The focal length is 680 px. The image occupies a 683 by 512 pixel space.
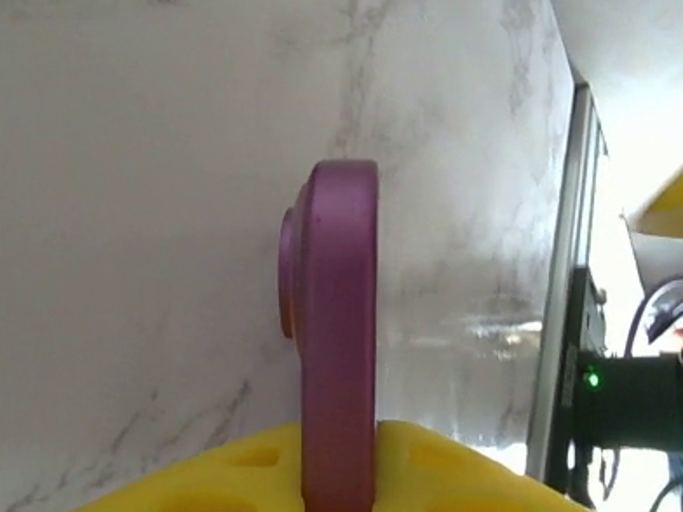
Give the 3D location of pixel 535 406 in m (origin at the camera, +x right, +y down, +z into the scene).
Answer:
(0.109, 0.085, 0.386)

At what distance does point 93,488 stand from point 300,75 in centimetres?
13.0

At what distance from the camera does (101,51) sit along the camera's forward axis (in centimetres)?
14.1

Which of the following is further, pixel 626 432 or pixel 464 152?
pixel 626 432

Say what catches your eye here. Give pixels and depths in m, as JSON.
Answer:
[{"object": "purple phone case", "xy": [337, 288], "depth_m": 0.069}]

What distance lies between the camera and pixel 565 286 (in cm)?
46.4

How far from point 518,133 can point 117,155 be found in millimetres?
314

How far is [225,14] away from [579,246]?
1.299 feet

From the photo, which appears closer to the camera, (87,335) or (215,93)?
(87,335)

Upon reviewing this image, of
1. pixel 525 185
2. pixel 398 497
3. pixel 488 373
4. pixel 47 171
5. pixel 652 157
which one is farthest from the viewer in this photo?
pixel 652 157

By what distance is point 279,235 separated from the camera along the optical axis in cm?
18.8

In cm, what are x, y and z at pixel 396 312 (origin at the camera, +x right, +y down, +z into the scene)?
(2.0, 2.0, 24.5)

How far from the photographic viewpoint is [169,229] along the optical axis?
15.3cm

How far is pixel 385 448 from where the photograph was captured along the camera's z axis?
0.082m

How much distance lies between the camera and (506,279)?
1.186 ft

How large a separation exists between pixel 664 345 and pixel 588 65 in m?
0.290

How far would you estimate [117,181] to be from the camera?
14.1cm

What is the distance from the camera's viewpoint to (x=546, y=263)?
437 mm
